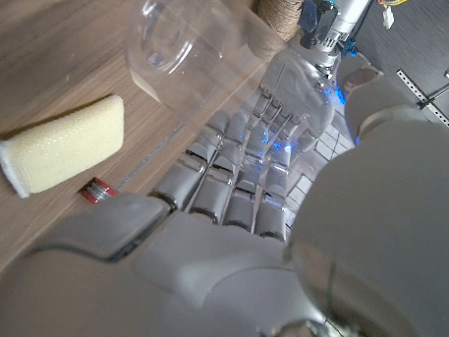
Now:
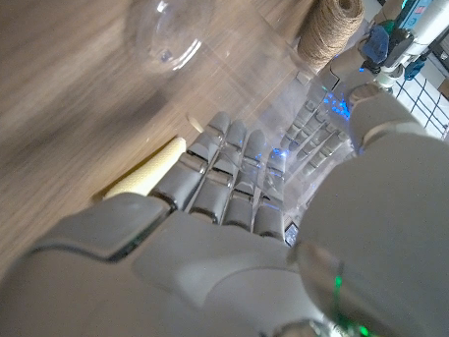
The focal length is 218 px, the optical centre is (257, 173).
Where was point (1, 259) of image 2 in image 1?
out of view
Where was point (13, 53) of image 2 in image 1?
out of view
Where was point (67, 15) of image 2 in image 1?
out of view
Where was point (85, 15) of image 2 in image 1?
out of view
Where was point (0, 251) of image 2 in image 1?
out of view
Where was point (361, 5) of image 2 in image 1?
out of view
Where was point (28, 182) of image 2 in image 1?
out of view
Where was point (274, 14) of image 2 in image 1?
out of view
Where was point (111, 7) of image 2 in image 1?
out of view
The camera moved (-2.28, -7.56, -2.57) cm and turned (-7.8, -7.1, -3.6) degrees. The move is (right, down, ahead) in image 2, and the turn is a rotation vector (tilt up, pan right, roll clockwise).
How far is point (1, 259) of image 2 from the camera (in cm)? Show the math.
In image 1: out of view, so can't triangulate
Depth by eye ≈ 15.7 cm
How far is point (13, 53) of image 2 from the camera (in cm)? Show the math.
In image 1: out of view, so can't triangulate
Depth by eye ≈ 7.8 cm
